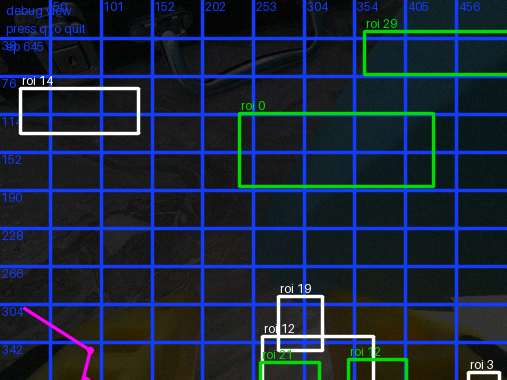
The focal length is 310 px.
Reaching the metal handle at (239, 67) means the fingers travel 1.4 cm to the left, 5.9 cm up and 13.0 cm forward.
